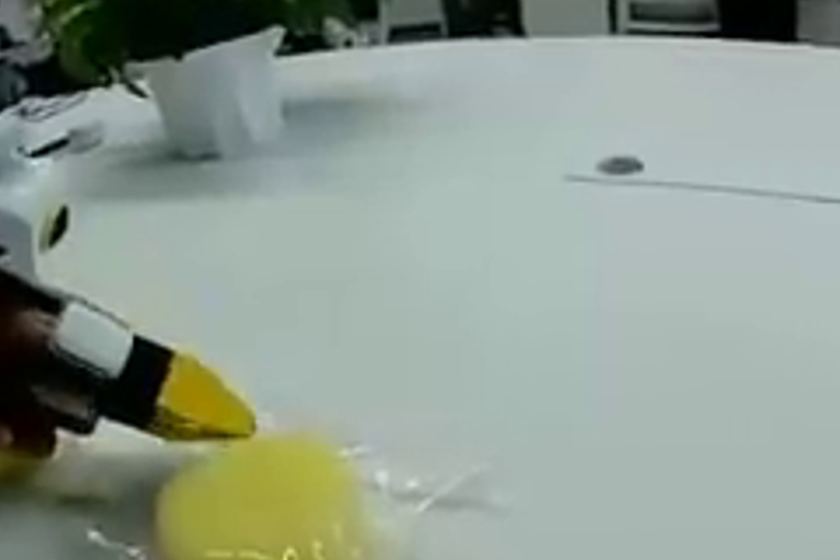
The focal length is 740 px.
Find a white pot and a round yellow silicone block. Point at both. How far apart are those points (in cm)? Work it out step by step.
White pot: at (215, 96), depth ≈ 76.4 cm
Round yellow silicone block: at (260, 526), depth ≈ 25.4 cm
Offset in the image plane ≈ 35.5 cm
Depth offset = 76.4 − 25.4 = 51.0 cm
Straight-line distance = √(offset in the image plane² + depth offset²) = √(35.5² + 51.0²) = 62.1 cm
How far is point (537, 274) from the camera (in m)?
0.438
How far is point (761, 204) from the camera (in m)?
0.457
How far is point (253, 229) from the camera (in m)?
0.599
